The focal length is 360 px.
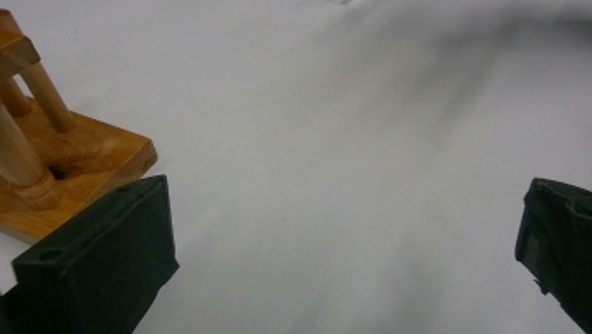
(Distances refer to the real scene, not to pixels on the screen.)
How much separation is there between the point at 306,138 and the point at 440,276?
10.5 cm

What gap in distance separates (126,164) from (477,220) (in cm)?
17.4

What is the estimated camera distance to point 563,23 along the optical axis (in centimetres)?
31.2

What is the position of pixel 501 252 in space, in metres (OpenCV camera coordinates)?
(0.094, 0.039, 0.159)

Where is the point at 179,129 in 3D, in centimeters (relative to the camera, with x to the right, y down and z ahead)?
(-6.9, -2.2, 21.6)

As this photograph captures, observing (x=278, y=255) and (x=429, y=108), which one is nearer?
(x=278, y=255)

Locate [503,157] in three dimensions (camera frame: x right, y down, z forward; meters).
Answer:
(0.119, -0.005, 0.200)

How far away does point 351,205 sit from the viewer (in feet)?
0.585

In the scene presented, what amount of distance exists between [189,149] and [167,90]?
60mm

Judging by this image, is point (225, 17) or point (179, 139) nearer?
point (179, 139)

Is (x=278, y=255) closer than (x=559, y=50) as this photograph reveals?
Yes

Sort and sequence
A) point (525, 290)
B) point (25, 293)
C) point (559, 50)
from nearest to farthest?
1. point (25, 293)
2. point (525, 290)
3. point (559, 50)

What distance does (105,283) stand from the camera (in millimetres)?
66

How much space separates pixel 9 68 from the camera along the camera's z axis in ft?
0.379

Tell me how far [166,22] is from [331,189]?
21.7 centimetres

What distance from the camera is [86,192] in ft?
0.539

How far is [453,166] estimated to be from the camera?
197 mm

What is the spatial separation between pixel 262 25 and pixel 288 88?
3.58 inches

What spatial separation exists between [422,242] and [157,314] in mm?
118

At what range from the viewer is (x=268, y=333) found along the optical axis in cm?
13.7

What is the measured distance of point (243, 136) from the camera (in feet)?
0.698

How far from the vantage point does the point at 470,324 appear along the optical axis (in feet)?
0.451

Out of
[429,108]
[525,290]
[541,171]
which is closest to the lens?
[525,290]
